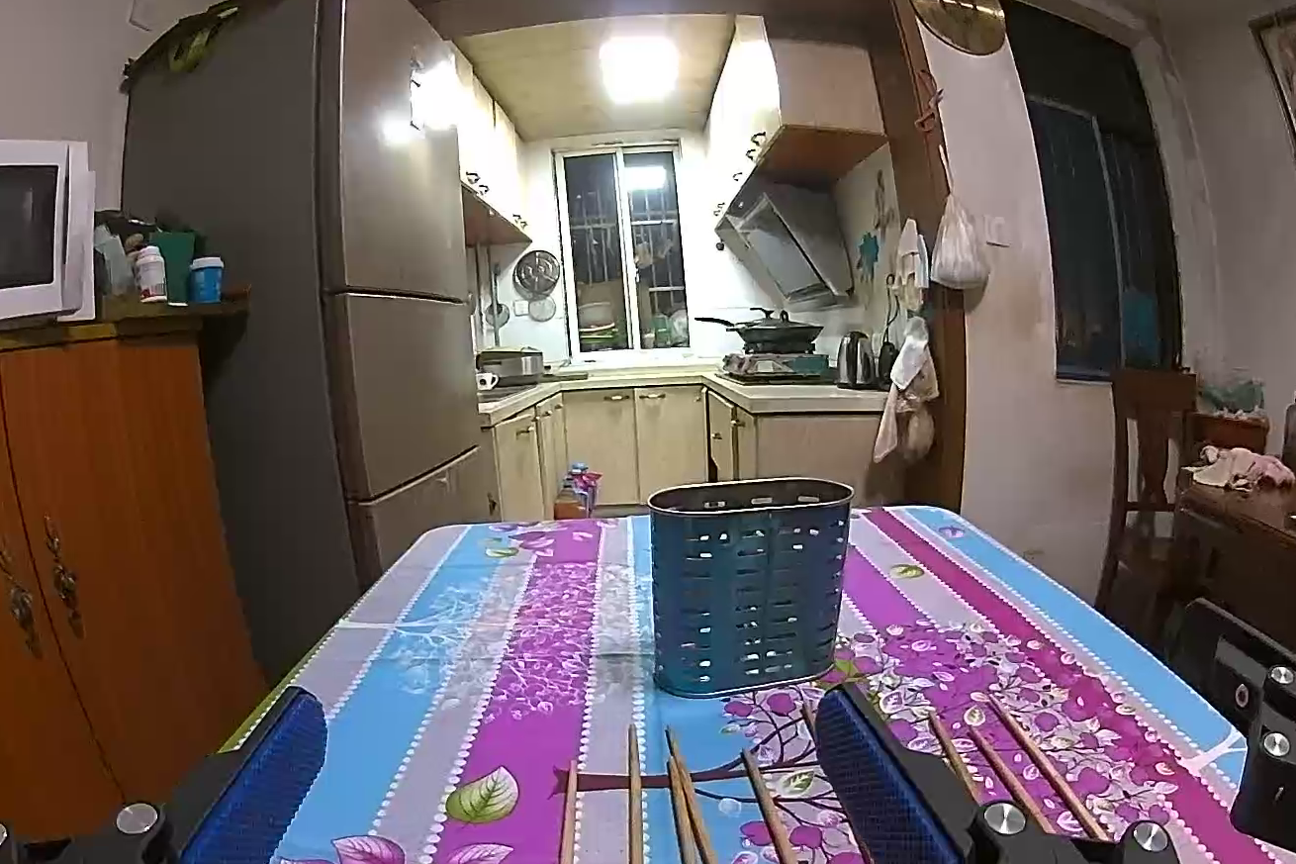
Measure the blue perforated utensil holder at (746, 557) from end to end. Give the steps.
Physical size ≈ 15.8 cm
Endpoints: (749, 481), (755, 687)
Size in pixels = √((755 - 749)² + (687 - 481)²) = 206 px
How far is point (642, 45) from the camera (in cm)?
208.0
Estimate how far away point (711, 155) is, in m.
2.984
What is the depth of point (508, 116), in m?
2.845
